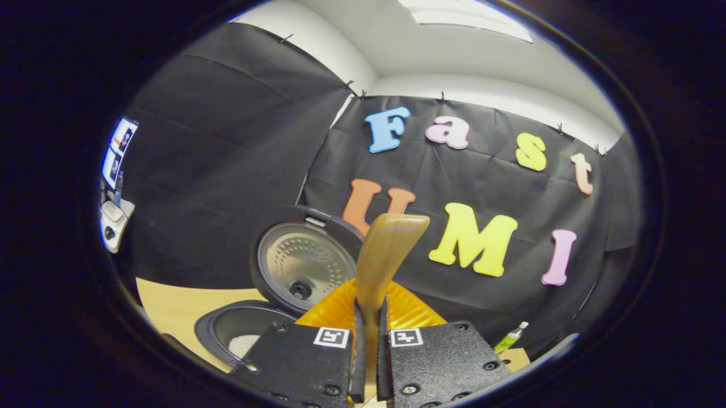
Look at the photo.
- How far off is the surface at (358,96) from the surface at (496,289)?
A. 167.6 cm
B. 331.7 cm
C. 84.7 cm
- A.
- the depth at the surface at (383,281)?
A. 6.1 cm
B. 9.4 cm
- B.
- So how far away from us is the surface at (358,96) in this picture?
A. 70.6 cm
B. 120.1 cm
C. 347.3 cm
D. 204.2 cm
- B.
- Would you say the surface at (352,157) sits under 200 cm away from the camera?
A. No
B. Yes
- B.
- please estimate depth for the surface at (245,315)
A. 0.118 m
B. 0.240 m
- B.
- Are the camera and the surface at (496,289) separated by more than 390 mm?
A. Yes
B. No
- A.
